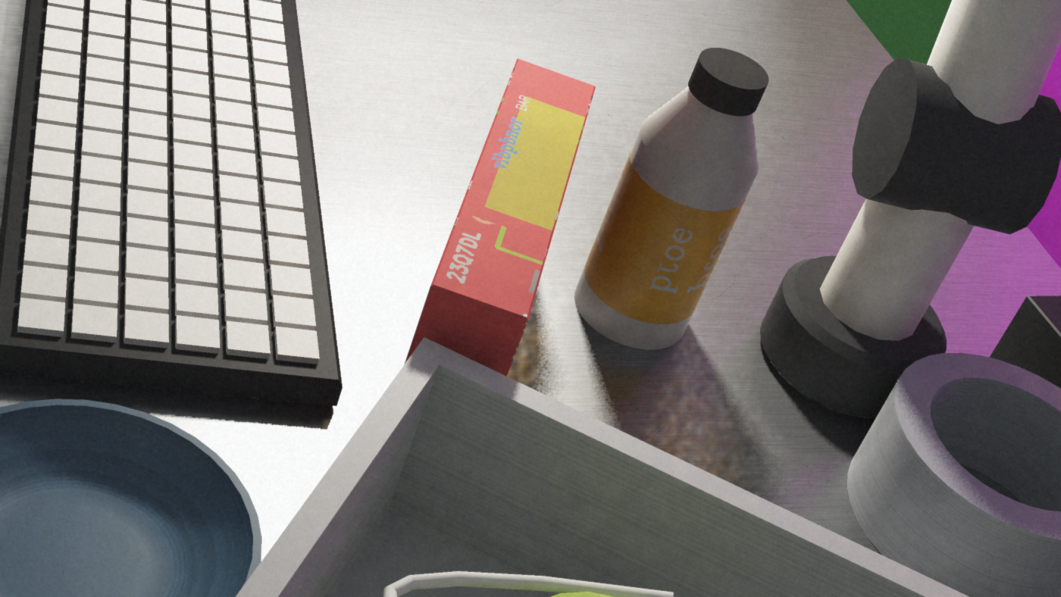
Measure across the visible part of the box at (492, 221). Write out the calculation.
Actual size ≈ 3.5 cm
Edge pixels: (459, 210), (550, 241)
Apparent size = √((550 − 459)² + (241 − 210)²) = 96 px
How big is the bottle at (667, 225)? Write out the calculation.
Actual size ≈ 13.6 cm
Edge pixels: (619, 342), (738, 53)
Apparent size = √((738 − 619)² + (342 − 53)²) = 313 px
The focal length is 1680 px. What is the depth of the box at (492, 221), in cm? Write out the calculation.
Depth = focal length × actual size ÷ apparent size = 1680 × 3.5 ÷ 96 = 61.2 cm
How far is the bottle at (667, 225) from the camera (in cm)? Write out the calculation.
Depth = focal length × actual size ÷ apparent size = 1680 × 13.6 ÷ 313 = 73.0 cm
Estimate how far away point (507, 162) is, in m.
0.647
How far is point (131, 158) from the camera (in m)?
0.706
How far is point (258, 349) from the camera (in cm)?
63.7
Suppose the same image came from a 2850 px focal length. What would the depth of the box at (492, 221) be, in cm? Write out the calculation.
Depth = focal length × actual size ÷ apparent size = 2850 × 3.5 ÷ 96 = 103.9 cm
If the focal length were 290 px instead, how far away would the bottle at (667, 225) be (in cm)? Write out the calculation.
Depth = focal length × actual size ÷ apparent size = 290 × 13.6 ÷ 313 = 12.6 cm
